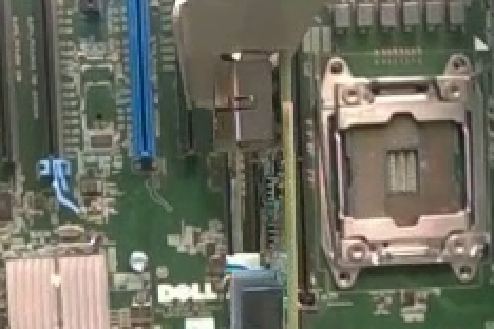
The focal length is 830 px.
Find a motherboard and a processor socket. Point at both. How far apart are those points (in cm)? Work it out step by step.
Motherboard: pixel (93, 218), depth ≈ 37.2 cm
Processor socket: pixel (400, 138), depth ≈ 37.2 cm
Gap in the image plane ≈ 14.2 cm
Depth gap = 37.2 − 37.2 = 0.0 cm
Straight-line distance = √(gap in the image plane² + depth gap²) = √(14.2² + 0.0²) = 14.2 cm
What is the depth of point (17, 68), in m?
0.366
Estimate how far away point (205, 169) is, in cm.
37.3
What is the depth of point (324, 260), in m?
0.377
